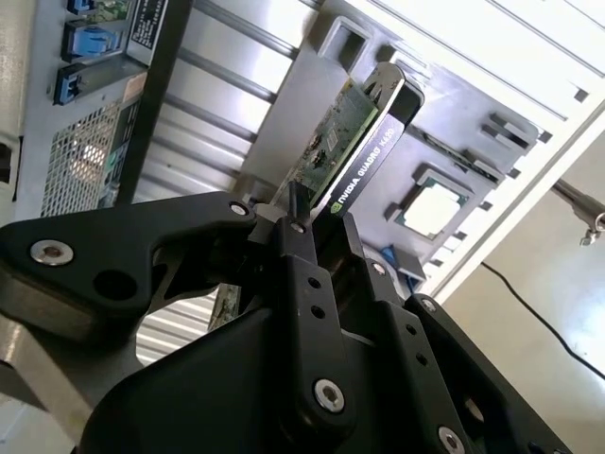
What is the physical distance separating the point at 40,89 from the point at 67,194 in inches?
3.68

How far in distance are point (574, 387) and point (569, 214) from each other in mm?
1112

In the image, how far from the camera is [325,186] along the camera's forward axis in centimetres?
13.6

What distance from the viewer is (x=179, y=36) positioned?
0.275 m

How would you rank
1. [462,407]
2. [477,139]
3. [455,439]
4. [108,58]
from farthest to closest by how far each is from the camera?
[477,139], [108,58], [462,407], [455,439]

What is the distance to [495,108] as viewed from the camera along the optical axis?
0.313 m

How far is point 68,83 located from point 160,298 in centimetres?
13.1

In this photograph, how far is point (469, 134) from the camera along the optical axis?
324mm

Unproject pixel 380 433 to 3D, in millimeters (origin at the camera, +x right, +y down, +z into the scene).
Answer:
(15, 38, 68)

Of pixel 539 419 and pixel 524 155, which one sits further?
pixel 524 155

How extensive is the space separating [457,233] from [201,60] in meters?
0.292

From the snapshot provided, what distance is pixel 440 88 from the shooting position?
0.304m

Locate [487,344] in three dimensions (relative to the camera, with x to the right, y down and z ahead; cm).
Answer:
(87.1, 55.5, 173.9)

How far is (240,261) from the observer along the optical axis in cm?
11.1

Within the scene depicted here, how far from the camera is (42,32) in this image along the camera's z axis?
5.55 inches

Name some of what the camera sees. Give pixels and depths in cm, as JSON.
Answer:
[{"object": "slatted table", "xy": [492, 28], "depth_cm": 28.8}, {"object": "gpu", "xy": [357, 131], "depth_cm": 13.0}]

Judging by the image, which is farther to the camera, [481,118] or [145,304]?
[481,118]

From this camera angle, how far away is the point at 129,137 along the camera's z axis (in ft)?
1.015
